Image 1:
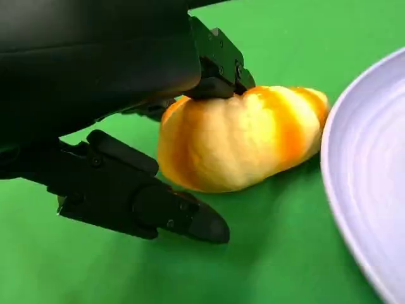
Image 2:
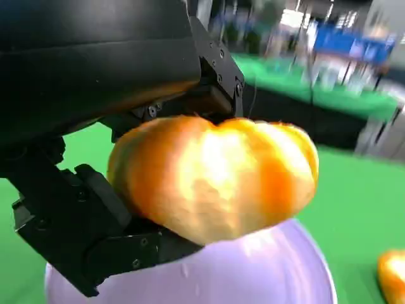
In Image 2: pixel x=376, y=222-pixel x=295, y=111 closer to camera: Pixel x=376, y=222.
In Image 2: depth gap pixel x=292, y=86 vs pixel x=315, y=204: 23 inches.
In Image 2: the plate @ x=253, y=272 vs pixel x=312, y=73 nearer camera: The plate @ x=253, y=272.
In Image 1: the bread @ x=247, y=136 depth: 5 inches.
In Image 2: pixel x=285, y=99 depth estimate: 35 inches.
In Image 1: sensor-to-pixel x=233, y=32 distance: 13 inches.
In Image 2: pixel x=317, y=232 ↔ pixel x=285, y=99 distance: 29 inches.
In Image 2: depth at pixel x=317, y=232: 10 inches.
